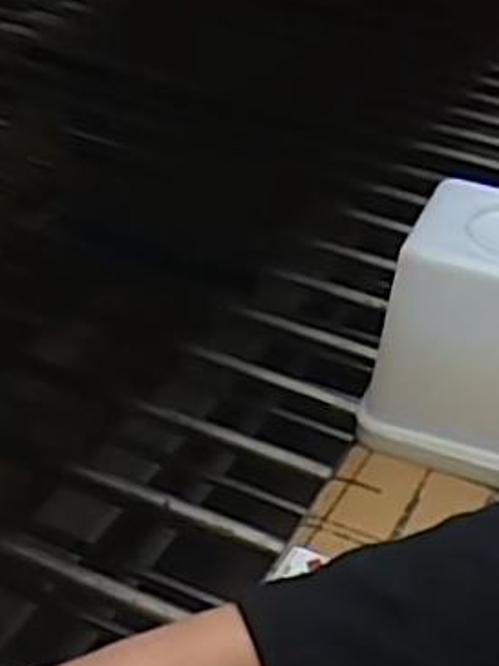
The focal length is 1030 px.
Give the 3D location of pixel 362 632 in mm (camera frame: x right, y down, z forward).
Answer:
(34, 89, 302)

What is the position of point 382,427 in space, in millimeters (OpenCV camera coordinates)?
(62, 44, 475)

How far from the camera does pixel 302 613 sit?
310 millimetres

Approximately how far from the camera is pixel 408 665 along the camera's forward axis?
300 mm

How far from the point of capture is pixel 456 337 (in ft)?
1.476

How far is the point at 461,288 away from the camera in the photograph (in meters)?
0.431

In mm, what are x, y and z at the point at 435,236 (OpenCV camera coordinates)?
(81, -41, 442)

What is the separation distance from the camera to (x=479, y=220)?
46.8 cm

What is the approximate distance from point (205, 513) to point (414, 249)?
16.6 centimetres

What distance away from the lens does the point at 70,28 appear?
3.865 ft

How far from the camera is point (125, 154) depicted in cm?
91.2

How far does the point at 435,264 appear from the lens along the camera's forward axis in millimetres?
429

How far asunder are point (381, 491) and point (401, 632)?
6.11 inches

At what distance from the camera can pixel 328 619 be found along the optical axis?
1.005 feet
